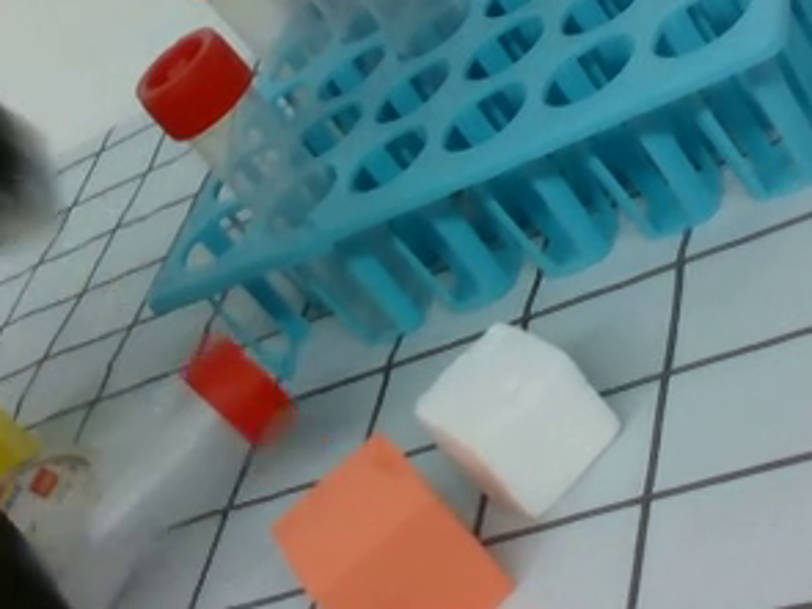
To check whether a tray fits between them, you run a ruler from the red cap at column 196, row 78 toward the white block at column 510, row 409. Which way in the picture does it point, left or right? Return JSON.
Answer:
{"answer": "right"}
Sorting by position in the frame with the highest in the image listed first, which of the red cap at column 196, row 78 or the white block at column 510, row 409 comes first? Return JSON.
Answer:
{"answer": "the red cap"}
Which direction, left or right, is a sideways-moving arm going if it passes over the white block at column 510, row 409 before the red cap at column 196, row 78? Return JSON.
Answer:
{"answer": "left"}
If paint floods the photo upward from the bottom, does the white block at column 510, row 409 stay clear of it longer than the red cap at column 196, row 78? Return JSON.
Answer:
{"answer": "no"}
